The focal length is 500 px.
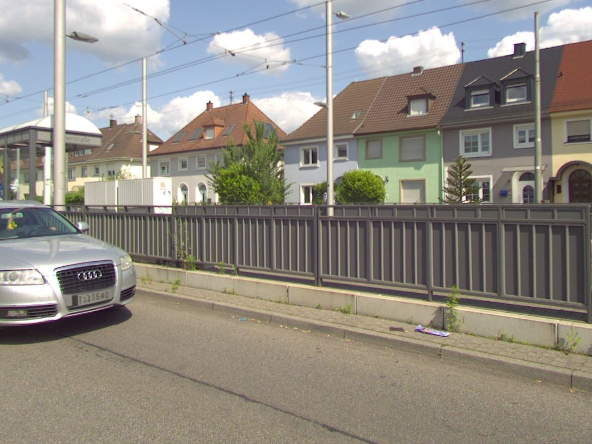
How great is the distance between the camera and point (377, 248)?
18.2 feet

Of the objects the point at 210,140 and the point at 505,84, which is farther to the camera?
the point at 210,140

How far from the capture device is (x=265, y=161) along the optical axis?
119ft

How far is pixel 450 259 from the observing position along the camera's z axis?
4966 millimetres

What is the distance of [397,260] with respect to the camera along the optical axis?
5405 millimetres

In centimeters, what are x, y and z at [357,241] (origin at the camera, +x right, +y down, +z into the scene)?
(69, 21, 572)

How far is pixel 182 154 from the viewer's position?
4613 centimetres

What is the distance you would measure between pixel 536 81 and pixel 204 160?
29.1 m

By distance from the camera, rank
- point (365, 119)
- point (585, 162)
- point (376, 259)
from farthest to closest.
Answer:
point (365, 119) > point (585, 162) > point (376, 259)

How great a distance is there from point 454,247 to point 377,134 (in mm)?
30105

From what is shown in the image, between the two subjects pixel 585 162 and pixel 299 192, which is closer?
pixel 585 162

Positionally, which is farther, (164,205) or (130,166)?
(130,166)

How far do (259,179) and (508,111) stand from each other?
669 inches

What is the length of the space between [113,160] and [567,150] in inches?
1710

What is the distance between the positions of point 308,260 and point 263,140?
3534 cm

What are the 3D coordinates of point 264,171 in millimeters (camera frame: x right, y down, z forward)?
(-2295, -3533, 35981)

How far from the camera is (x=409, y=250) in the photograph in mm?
5325

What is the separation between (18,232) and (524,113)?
93.1ft

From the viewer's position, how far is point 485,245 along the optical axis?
481 centimetres

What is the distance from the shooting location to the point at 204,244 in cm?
731

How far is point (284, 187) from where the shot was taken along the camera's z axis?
39621 millimetres

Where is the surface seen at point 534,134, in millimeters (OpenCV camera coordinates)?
(14679, -5293, 31310)

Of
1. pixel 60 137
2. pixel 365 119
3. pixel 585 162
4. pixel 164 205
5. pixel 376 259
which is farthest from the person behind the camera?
pixel 365 119
